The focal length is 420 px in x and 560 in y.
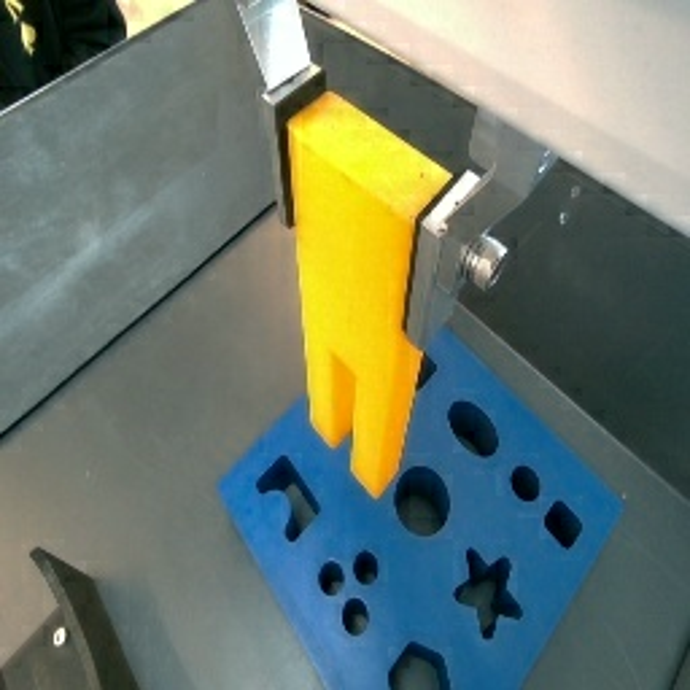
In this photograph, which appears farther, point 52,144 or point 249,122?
point 249,122

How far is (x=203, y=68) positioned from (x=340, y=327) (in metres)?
0.491

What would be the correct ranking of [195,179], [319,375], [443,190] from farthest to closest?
[195,179] → [319,375] → [443,190]

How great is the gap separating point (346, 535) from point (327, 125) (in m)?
0.251

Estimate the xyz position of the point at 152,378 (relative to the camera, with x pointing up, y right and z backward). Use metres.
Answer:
(-0.028, -0.202, -0.457)

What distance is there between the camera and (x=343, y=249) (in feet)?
0.448

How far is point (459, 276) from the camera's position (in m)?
0.114

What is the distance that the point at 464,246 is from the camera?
0.106 meters

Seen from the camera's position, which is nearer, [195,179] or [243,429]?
[243,429]

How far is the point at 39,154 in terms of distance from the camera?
1.528ft

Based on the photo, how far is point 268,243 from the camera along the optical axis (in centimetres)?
53.5

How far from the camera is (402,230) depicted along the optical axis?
0.113 metres

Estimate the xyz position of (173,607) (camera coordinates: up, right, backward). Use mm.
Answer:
(-167, -138, -353)

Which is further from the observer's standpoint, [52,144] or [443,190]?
[52,144]

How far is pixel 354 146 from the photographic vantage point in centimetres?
12.3

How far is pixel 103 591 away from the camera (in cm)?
36.3

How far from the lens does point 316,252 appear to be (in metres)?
0.149

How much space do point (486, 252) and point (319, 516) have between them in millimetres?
258

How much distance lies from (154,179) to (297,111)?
17.51 inches

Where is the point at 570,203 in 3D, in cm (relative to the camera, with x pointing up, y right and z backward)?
(9.1, 20.0, -35.8)

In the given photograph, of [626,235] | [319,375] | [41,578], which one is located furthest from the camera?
[41,578]

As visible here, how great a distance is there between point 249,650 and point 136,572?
0.383 ft

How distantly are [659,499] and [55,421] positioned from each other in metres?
0.586
